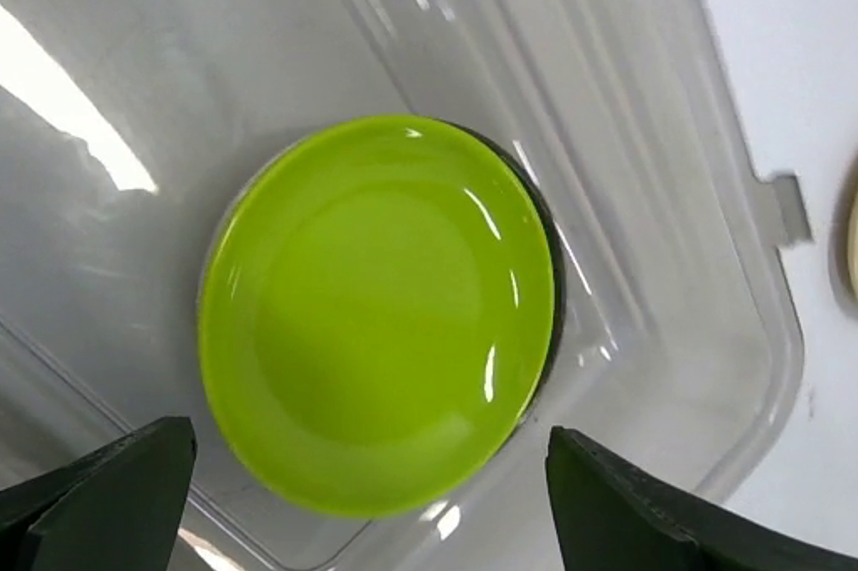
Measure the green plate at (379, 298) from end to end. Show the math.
Physical span: about 15.0 cm
Opposite edges: (376, 118), (376, 514)
Apparent span = 514 - 118 = 396 px
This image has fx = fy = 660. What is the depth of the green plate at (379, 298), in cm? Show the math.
Distance from the camera = focal length * physical span / apparent span = 660 * 15.0 / 396 = 25.0 cm
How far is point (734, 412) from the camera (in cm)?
30.8
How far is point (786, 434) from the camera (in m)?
0.474
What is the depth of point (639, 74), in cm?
32.6
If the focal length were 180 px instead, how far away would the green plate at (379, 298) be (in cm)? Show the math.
Distance from the camera = focal length * physical span / apparent span = 180 * 15.0 / 396 = 6.8 cm
